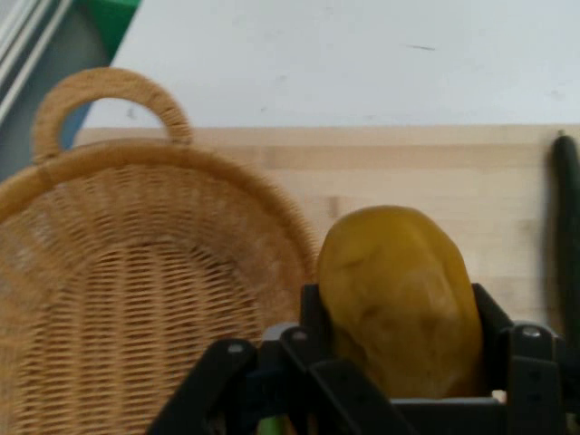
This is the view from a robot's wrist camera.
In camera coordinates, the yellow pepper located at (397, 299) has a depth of 14.8 centimeters.
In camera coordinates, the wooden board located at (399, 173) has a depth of 44.4 centimeters.
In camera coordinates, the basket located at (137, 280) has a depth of 40.3 centimeters.
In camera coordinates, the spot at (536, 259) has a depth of 40.6 centimeters.
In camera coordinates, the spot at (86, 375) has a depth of 37.3 centimeters.
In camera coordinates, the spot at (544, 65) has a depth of 49.2 centimeters.
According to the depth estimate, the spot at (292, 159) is 45.4 centimeters from the camera.
